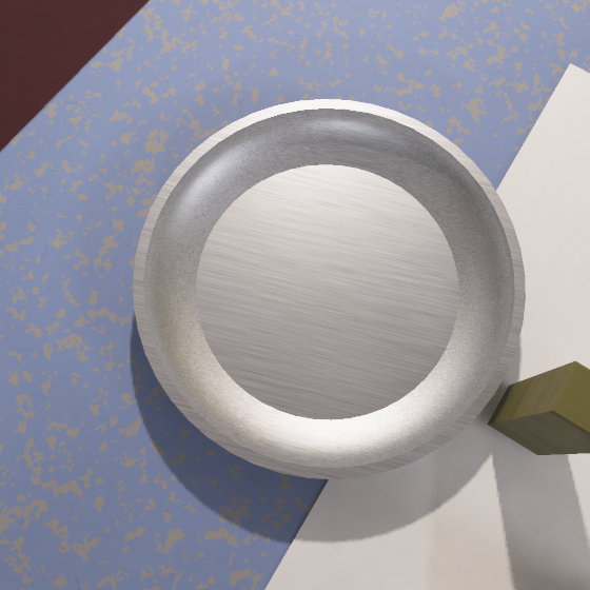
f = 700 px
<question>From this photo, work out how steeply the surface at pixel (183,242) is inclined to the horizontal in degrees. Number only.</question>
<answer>29</answer>
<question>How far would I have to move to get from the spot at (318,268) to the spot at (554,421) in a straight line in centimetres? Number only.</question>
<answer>10.1</answer>
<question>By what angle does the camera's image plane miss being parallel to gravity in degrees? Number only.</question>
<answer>76</answer>
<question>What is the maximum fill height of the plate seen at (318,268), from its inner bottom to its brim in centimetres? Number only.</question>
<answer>1.4</answer>
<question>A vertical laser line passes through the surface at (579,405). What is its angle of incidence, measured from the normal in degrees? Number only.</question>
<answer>0</answer>
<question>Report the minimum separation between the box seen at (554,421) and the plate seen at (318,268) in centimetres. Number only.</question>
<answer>0.6</answer>
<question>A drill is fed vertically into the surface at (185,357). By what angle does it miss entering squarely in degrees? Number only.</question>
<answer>33</answer>
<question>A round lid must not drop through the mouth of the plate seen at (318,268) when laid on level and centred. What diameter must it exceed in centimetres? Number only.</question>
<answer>12.9</answer>
